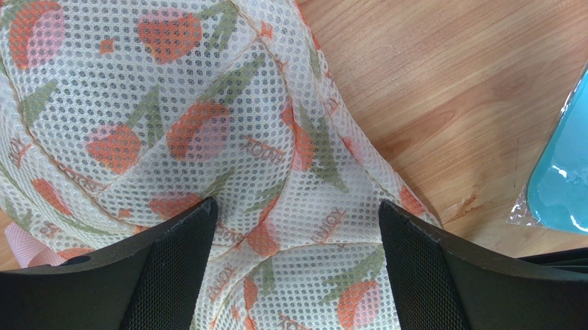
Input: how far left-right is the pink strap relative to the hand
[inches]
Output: 6.1 inches to the left
